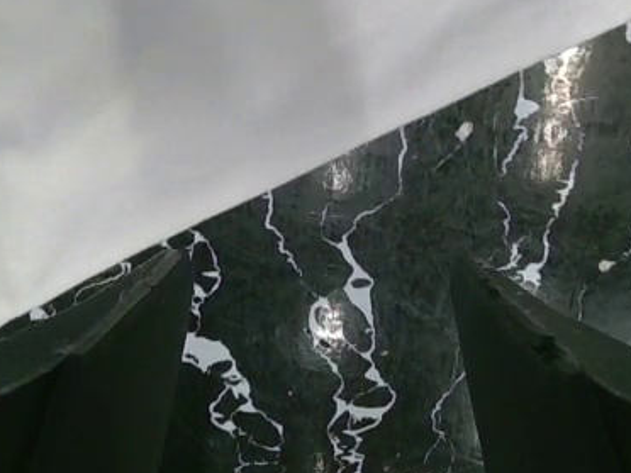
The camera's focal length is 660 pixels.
- I'm wondering how far the surface at (509, 267) is from the surface at (494, 456). No need to be exact.
- around 135 mm
- Looking at this photo, is the surface at (143, 363) farther from the camera than the surface at (586, 411)?
- yes
- Could you check which is nearer to the camera, the surface at (494, 456) or the surface at (509, 267)?
- the surface at (494, 456)
- need distance the surface at (604, 450) to the surface at (586, 411)
No need to be exact.
- around 6 mm
- How far away does the surface at (604, 450) sit from the point where this was shot? No need to be exact.
- around 73 mm
